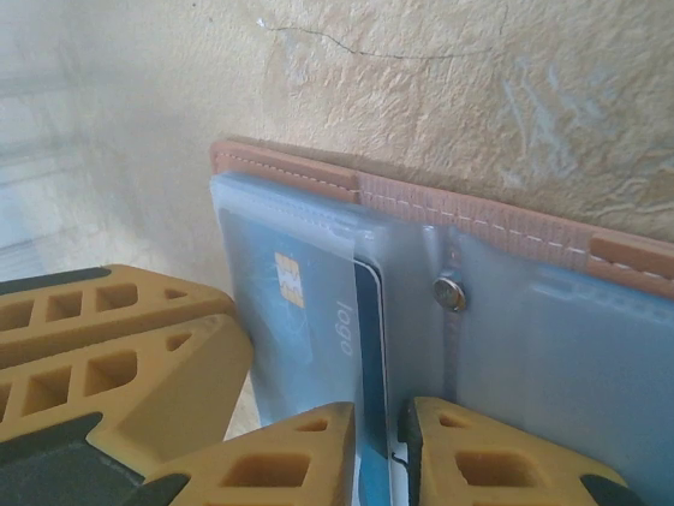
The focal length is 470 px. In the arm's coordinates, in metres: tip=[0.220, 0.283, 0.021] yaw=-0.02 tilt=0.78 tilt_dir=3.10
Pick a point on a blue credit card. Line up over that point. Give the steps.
Blue credit card: pixel (308, 301)
Going straight down, the gripper lands at: (385, 420)
Gap right in the image ≈ -0.021 m
Gap up in the image ≈ 0.019 m
Image right, in the arm's axes = (cos(yaw), sin(yaw)) = (cos(-0.02), sin(-0.02)) = (1.000, -0.020)
Image up, in the arm's axes = (-sin(yaw), cos(yaw)) = (0.020, 1.000)
Move = gap right × image right + gap up × image up = -0.021 × (1.000, -0.020) + 0.019 × (0.020, 1.000) = (-0.021, 0.019) m
Goal = tip + move = (0.220, 0.283) + (-0.021, 0.019) = (0.199, 0.302) m
Distance to move = √((-0.021)² + 0.019²) = 0.028 m
Lined up to begin with (within 0.02 m)? 0.028 ≥ 0.02, so no
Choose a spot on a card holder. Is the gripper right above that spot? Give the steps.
Card holder: pixel (646, 384)
Going straight down, the gripper lands at: (385, 420)
Gap right in the image ≈ 0.040 m
Gap up in the image ≈ 0.031 m
Image right, in the arm's axes = (cos(yaw), sin(yaw)) = (cos(-0.02), sin(-0.02)) = (1.000, -0.020)
Image up, in the arm's axes = (-sin(yaw), cos(yaw)) = (0.020, 1.000)
Move = gap right × image right + gap up × image up = 0.040 × (1.000, -0.020) + 0.031 × (0.020, 1.000) = (0.041, 0.030) m
Goal = tip + move = (0.220, 0.283) + (0.041, 0.030) = (0.261, 0.313) m
Distance to move = √(0.041² + 0.030²) = 0.051 m
Lined up (within 0.02 m)? 0.051 ≥ 0.02, so no
